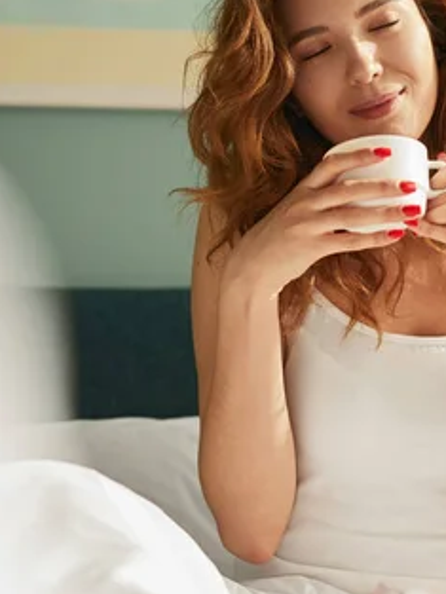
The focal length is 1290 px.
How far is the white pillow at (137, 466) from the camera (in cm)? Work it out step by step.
Edge pixels: (32, 428), (247, 569)
Physical size ≈ 36.0 cm
Size in the image = √((247 - 32)² + (569 - 428)²) = 257 px
Depth = focal length × physical size / size in the image = 1290 × 36.0 / 257 = 180.7 cm
